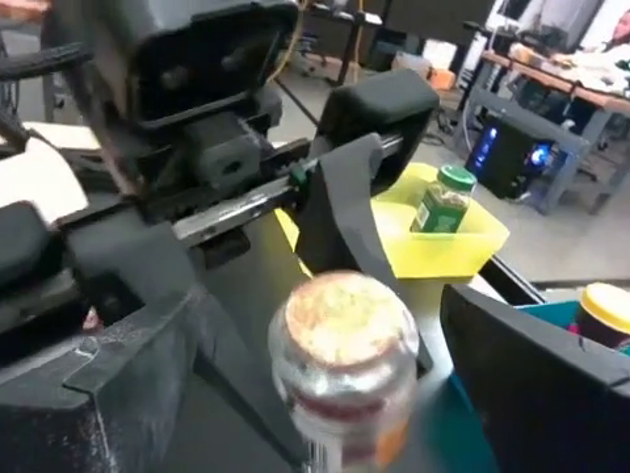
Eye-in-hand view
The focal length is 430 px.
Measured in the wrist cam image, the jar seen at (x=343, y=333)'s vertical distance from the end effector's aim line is 0.3 cm down.
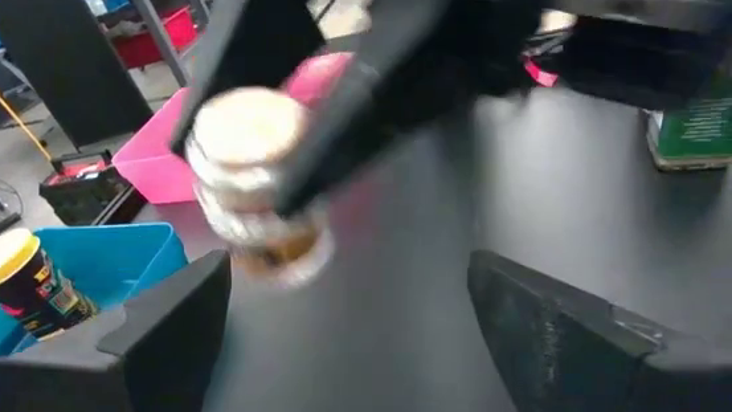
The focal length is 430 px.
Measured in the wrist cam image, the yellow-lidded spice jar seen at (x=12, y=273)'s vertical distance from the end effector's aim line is 9.7 cm down.
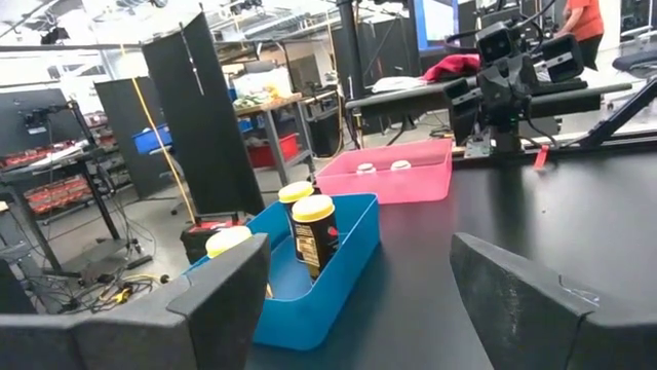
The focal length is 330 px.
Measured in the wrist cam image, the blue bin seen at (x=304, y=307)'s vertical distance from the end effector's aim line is 15.3 cm down.
